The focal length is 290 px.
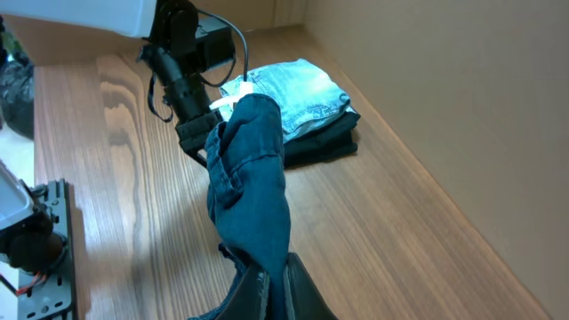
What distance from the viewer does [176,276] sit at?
488 millimetres

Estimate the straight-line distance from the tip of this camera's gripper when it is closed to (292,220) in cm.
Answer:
48.4

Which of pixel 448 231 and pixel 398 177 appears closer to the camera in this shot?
pixel 448 231

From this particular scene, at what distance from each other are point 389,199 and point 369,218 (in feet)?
0.230

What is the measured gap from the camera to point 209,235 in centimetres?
53.5

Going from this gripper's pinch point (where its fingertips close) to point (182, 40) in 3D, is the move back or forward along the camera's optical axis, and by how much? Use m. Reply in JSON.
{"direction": "forward", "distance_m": 0.268}

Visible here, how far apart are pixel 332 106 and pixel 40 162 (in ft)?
2.042

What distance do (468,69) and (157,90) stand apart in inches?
27.13

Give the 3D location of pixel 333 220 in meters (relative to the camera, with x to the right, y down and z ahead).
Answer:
(0.104, 0.122, 0.579)

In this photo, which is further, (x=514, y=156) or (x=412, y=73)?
(x=412, y=73)

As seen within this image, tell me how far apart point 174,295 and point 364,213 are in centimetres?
38.5

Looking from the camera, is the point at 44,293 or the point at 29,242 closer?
the point at 29,242

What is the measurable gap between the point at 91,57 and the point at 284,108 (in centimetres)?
56.2

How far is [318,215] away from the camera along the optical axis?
0.582 m

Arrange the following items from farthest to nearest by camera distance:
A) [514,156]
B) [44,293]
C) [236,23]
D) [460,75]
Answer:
1. [236,23]
2. [460,75]
3. [514,156]
4. [44,293]

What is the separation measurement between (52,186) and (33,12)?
40.6cm

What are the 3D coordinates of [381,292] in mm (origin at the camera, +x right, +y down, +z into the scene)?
(178, 236, 509)

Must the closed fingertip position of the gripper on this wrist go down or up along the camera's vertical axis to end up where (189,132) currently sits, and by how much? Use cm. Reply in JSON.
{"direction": "up", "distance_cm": 7.2}

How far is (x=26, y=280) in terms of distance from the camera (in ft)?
1.374

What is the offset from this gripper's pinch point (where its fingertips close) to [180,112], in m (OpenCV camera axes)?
(-0.145, -0.102, 0.318)

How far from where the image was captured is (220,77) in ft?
2.570

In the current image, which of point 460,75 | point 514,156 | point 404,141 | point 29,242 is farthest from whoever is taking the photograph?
point 404,141

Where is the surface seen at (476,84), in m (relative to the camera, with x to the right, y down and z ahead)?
(0.348, -0.134, 0.509)

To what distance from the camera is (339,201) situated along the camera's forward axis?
604mm

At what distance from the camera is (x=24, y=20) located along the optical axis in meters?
0.661

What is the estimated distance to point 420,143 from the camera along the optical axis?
0.669m

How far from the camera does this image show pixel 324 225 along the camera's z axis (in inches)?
22.45
